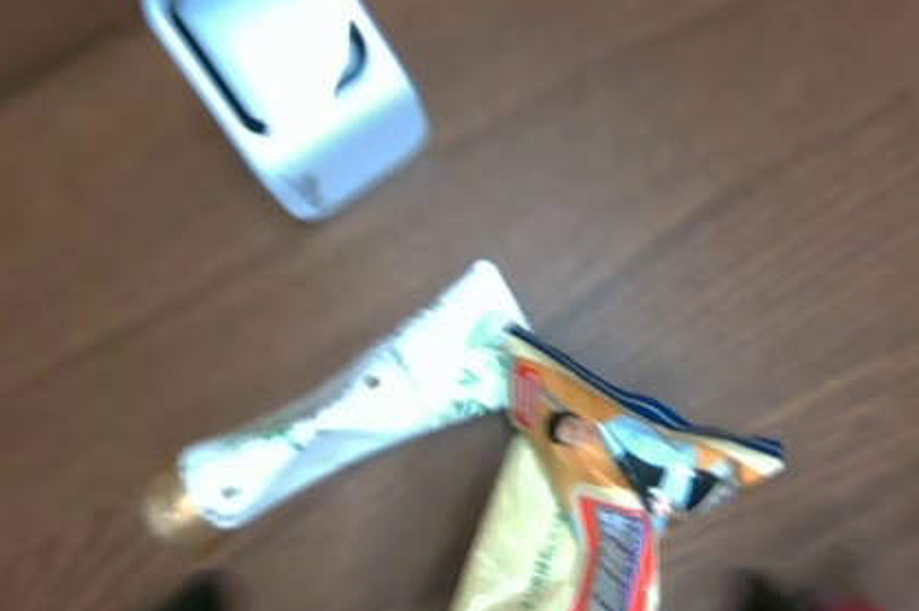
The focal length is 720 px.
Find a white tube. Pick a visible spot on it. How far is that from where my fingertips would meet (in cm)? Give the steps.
Where the fingertips would meet: at (459, 608), depth ~ 9.5 cm
White tube: at (427, 379), depth ~ 35.5 cm
Forward = object depth - fingertip depth = 35.5 - 9.5 = 26.0 cm
Right of the fingertips ~ -1.8 cm
Down from the fingertips ~ -2.2 cm
Distance = sqrt(forward**2 + right**2 + down**2) = sqrt(26.0**2 + (-1.8)**2 + (-2.2)**2) = 26.2 cm
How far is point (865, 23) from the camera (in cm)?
40.2
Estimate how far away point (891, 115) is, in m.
0.395
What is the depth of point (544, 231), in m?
0.401
